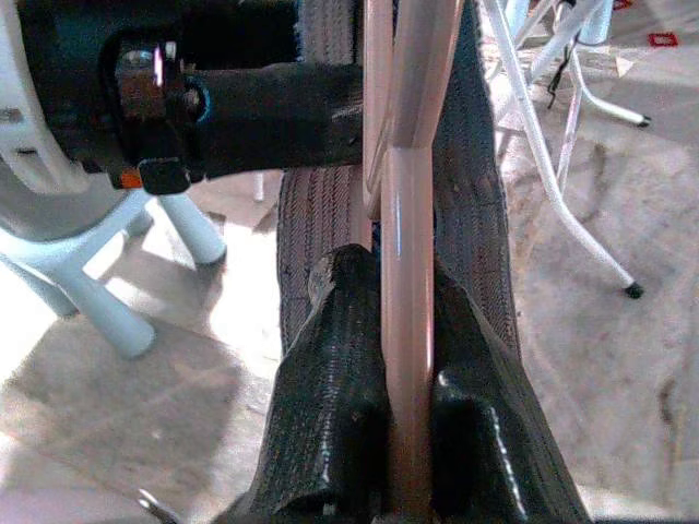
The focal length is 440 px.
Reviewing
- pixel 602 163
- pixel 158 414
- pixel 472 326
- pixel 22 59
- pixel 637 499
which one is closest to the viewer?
pixel 472 326

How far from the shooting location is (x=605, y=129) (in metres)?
1.160

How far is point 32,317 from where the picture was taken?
1.008 meters

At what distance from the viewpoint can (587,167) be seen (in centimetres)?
108.4

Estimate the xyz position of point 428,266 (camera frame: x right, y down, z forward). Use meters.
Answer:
(0.011, 0.001, 0.061)

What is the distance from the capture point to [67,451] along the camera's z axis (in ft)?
2.718

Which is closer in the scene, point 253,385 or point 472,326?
point 472,326

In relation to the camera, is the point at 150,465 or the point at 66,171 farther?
the point at 150,465

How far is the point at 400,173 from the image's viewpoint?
0.202 ft

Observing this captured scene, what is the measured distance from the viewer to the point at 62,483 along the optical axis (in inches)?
31.43

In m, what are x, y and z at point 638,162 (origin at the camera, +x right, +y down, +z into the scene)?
(0.702, -0.235, 1.077)

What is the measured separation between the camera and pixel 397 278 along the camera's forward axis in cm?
6.0

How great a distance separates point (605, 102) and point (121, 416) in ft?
4.662

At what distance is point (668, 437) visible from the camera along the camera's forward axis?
0.730m

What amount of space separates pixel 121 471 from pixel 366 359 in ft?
3.029

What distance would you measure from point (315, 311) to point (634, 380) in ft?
2.963

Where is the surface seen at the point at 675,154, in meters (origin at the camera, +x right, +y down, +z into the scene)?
(0.793, -0.254, 1.079)

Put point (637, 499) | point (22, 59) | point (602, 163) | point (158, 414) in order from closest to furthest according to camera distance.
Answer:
point (22, 59) < point (637, 499) < point (158, 414) < point (602, 163)

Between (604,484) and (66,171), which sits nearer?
(66,171)

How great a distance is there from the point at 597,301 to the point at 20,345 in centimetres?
122.0

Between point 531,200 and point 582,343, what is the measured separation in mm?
362

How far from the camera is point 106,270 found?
1.066 m

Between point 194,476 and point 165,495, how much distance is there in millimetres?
55
